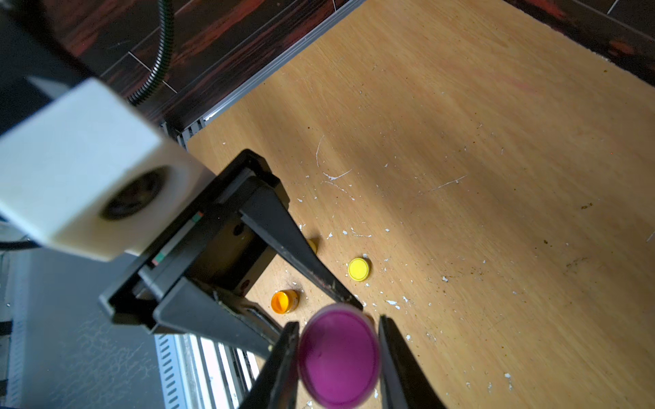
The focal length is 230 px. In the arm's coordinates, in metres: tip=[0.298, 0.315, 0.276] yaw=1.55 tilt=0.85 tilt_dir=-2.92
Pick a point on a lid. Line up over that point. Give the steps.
Lid: at (339, 358)
Spot straight below the gripper: (332, 333)
Error right in the image ≈ 0.006 m
Error up in the image ≈ -0.006 m
Image right, in the arm's axes = (cos(yaw), sin(yaw)) = (cos(1.55), sin(1.55)) = (0.021, 1.000)
Image up, in the arm's axes = (-sin(yaw), cos(yaw)) = (-1.000, 0.021)
Move = error right · image right + error up · image up = 0.006 · (0.021, 1.000) + (-0.006) · (-1.000, 0.021) = (0.006, 0.006) m
Target = tip + move = (0.298, 0.315) + (0.006, 0.006) = (0.304, 0.321) m
Distance to move = √(0.006² + 0.006²) = 0.008 m
Lined up before moving (within 0.02 m)? 0.008 < 0.02, so yes
